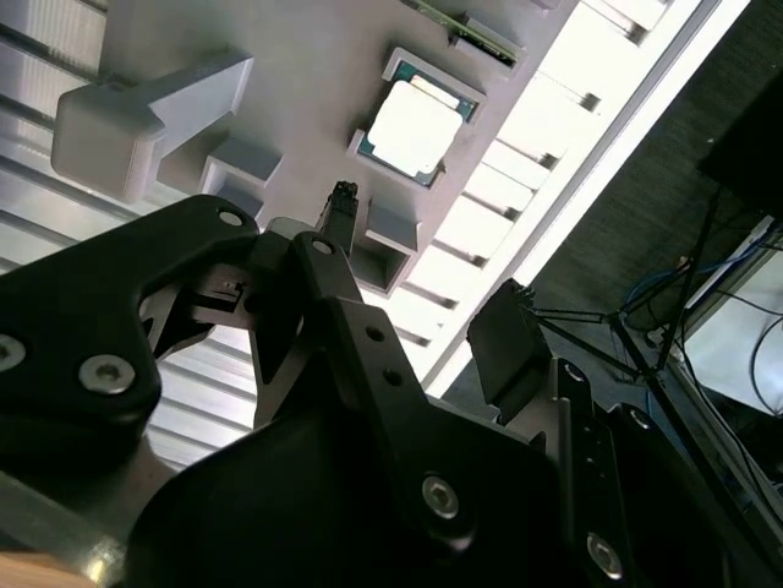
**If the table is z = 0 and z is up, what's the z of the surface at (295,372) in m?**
~0.222 m.

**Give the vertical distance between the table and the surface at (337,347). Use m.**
~0.229 m.

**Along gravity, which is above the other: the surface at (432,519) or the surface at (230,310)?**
The surface at (432,519).

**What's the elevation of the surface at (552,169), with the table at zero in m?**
~0.000 m.

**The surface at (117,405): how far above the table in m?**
~0.251 m.

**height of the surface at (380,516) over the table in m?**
~0.257 m.

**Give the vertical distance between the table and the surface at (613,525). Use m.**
~0.252 m.

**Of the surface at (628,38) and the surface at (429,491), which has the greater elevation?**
The surface at (429,491).

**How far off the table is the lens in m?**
~0.293 m.

